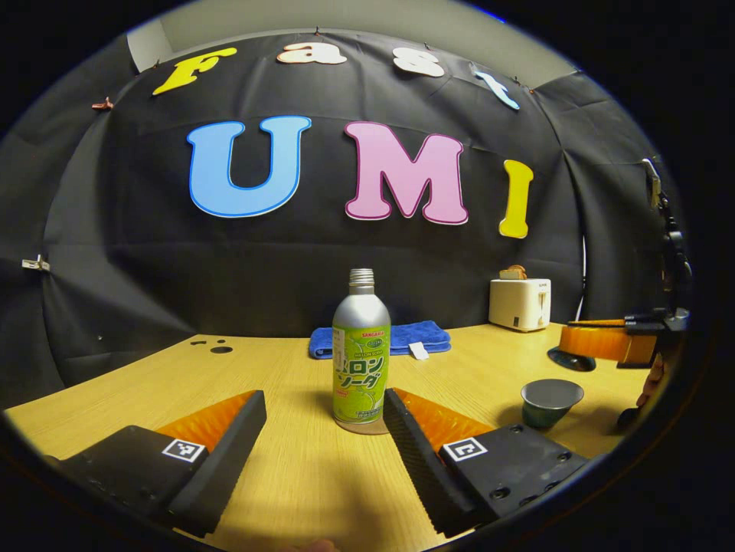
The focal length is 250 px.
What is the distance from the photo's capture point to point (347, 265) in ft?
2.004

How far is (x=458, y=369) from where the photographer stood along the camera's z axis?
0.415 metres

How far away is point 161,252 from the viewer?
46.1 centimetres

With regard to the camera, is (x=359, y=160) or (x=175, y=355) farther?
(x=359, y=160)

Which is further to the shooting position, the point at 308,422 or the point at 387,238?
the point at 387,238

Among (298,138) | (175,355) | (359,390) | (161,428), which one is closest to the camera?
(161,428)

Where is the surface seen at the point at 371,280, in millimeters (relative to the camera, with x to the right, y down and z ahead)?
(5, 5, 249)

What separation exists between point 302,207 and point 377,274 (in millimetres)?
270

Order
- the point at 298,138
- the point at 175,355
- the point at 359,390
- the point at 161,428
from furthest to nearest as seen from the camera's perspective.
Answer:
the point at 298,138 → the point at 175,355 → the point at 359,390 → the point at 161,428

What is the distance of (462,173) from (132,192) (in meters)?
0.960

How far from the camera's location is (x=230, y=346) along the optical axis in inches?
20.18

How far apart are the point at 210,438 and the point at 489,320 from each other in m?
0.877

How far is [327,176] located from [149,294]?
59.8 centimetres

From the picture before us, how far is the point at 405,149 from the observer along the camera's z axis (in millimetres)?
586

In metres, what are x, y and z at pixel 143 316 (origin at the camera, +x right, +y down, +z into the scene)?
(-0.606, 0.127, 0.454)

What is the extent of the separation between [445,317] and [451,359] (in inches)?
10.69

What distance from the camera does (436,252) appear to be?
670mm

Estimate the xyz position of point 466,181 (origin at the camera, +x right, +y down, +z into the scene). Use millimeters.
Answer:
(314, -321, 655)

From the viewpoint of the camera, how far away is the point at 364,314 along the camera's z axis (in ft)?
0.771

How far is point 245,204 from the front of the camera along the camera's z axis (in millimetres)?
504

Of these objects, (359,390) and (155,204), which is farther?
(155,204)

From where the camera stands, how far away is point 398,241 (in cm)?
63.2

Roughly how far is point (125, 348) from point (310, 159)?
79.7 centimetres
